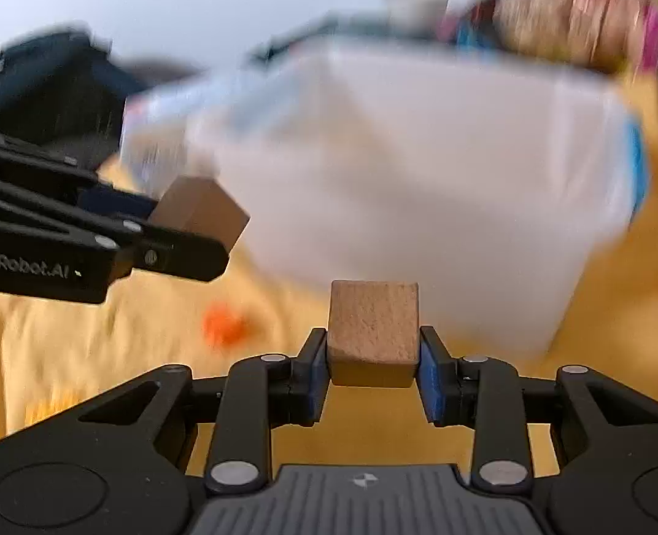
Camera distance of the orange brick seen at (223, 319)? The camera is 315 mm from the orange brick seen at (223, 319).
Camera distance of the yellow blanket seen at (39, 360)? The camera is 310 mm from the yellow blanket seen at (39, 360).
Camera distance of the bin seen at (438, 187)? The camera is 201 mm from the bin seen at (438, 187).
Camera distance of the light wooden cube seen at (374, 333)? The camera is 127 mm from the light wooden cube seen at (374, 333).
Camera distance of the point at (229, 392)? The camera is 83 mm from the point at (229, 392).
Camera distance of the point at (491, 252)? The camera is 222 mm from the point at (491, 252).
